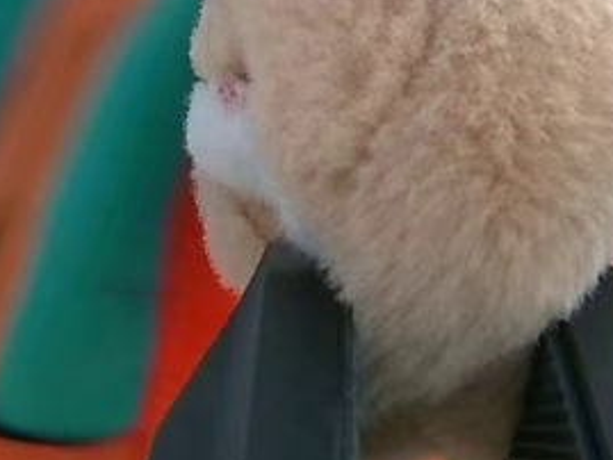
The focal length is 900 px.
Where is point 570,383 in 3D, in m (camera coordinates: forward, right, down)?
(0.065, 0.019, 0.011)

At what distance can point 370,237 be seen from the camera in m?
0.068

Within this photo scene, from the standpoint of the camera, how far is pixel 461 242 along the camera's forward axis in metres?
0.066

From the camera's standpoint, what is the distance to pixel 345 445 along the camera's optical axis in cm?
6.1

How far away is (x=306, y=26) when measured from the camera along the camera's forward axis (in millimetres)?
71

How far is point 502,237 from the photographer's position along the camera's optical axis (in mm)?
65

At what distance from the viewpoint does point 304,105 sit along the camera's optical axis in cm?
7.0

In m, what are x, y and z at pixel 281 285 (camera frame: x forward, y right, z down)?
(0.069, -0.002, 0.004)

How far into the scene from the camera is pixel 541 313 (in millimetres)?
67

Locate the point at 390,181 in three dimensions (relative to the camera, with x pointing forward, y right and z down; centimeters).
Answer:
(6.7, 0.6, -0.4)

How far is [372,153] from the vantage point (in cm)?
6.7

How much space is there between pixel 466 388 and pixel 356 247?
15mm

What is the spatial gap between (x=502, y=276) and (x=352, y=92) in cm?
1.8

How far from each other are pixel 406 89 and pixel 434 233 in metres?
0.011

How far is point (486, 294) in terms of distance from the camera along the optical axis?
2.61 inches
